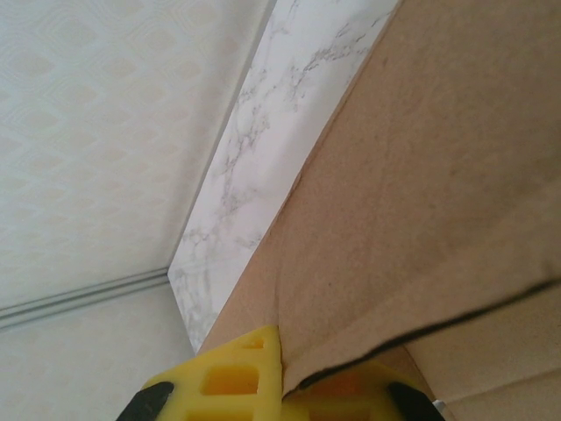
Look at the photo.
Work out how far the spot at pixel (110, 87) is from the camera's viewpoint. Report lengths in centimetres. 34.6 cm
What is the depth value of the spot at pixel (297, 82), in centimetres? 30.7 cm
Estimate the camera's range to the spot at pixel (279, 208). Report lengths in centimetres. 36.5 cm
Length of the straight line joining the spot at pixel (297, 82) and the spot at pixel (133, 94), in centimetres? 18.2 cm
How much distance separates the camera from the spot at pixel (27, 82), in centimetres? 30.2 cm
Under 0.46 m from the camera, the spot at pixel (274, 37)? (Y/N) Y
